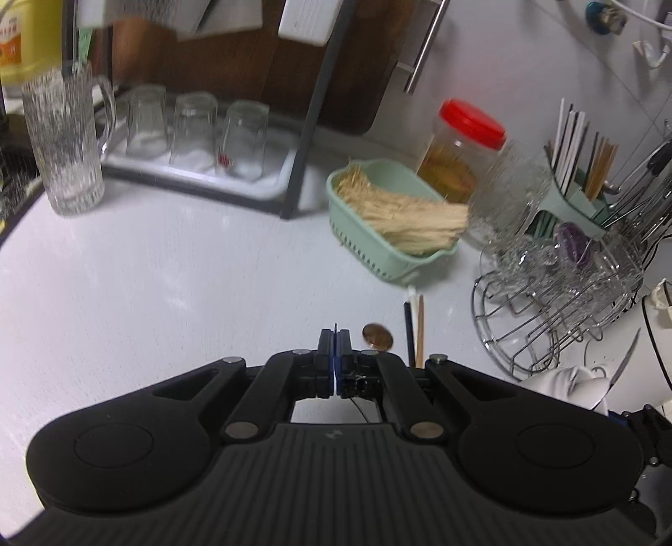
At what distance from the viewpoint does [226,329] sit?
0.253m

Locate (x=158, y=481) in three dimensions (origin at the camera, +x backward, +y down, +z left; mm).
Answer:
(-40, 39, 32)

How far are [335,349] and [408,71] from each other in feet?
1.087

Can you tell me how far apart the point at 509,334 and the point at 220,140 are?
41.5cm

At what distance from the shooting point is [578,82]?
0.303 meters

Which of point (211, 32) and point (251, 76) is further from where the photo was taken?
point (251, 76)

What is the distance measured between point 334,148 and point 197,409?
1.491 feet

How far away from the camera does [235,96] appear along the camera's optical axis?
32.1 centimetres

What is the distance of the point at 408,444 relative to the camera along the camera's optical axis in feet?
0.182

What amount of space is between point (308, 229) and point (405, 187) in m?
0.136

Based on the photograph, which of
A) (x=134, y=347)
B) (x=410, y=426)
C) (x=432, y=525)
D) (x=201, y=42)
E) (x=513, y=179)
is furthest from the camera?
(x=513, y=179)

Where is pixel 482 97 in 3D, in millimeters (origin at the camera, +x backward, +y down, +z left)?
(-367, -237, -207)

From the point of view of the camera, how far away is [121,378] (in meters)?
0.195

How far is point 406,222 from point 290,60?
216mm

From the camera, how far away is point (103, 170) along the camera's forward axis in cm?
29.6

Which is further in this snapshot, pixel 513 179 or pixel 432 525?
pixel 513 179

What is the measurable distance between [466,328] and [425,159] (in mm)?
214

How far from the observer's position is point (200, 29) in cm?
21.1

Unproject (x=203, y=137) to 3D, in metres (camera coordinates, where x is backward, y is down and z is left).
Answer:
(-0.327, -0.149, 0.154)

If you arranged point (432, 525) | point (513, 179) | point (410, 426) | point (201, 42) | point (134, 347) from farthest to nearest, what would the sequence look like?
point (513, 179) > point (201, 42) > point (134, 347) > point (410, 426) > point (432, 525)

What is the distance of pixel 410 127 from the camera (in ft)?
1.394

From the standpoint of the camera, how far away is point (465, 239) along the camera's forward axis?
438mm
